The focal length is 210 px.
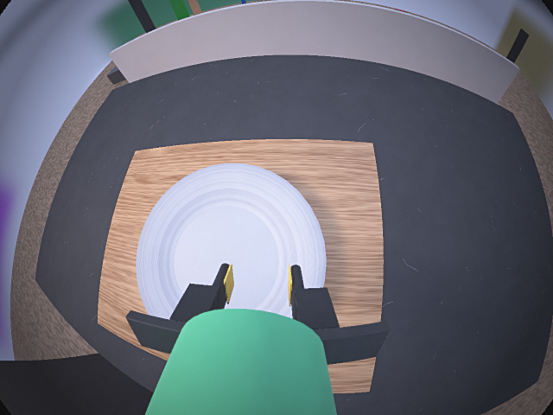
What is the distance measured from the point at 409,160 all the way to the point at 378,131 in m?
0.063

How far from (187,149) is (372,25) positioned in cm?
47.6

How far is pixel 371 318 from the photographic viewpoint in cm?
19.0

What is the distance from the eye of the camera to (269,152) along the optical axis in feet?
0.914

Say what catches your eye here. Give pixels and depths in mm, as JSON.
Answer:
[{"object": "plate", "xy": [229, 231], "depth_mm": 242}]

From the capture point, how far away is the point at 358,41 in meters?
0.362

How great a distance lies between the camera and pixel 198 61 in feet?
1.591

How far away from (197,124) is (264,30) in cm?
31.2

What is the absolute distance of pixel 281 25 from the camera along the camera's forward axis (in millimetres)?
362

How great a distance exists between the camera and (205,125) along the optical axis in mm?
319

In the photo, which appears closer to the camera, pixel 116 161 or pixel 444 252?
pixel 444 252

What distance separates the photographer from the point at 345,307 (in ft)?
0.652

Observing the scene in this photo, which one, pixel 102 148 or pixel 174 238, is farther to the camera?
pixel 102 148

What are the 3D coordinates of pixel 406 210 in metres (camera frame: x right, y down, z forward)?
(0.162, 0.004, 0.227)

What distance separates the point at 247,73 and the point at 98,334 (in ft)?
1.831

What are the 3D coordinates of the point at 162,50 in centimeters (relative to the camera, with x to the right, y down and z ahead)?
(-34.2, -46.8, 43.5)

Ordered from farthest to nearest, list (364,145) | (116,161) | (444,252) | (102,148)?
(102,148)
(116,161)
(364,145)
(444,252)

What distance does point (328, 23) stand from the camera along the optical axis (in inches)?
13.20
